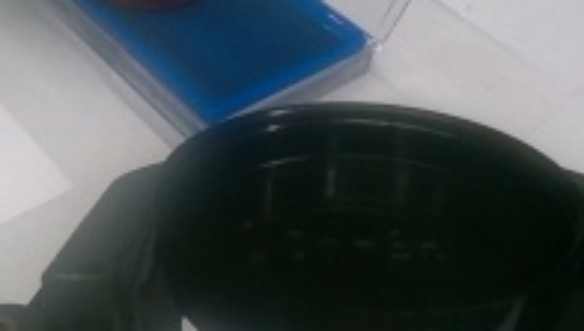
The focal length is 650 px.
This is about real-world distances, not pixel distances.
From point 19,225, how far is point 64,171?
2.5cm

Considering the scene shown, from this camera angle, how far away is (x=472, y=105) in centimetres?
27.1

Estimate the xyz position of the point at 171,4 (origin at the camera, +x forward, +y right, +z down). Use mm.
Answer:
(258, -47, -63)

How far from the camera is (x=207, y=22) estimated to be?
0.841 ft

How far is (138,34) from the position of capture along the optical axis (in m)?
0.244

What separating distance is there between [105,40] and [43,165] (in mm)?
58

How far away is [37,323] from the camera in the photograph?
69 millimetres

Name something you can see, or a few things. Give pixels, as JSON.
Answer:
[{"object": "black round cap", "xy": [370, 260]}]

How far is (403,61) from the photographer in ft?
0.934

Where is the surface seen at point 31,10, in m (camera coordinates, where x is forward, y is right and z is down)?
(0.267, -0.106, -0.063)

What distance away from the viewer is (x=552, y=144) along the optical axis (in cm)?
26.2

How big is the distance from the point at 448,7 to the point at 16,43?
19.8cm

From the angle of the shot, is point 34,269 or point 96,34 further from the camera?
point 96,34

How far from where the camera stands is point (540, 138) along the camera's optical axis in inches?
10.39

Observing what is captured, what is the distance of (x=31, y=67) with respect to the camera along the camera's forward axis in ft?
0.802

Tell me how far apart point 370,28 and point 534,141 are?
0.293 feet
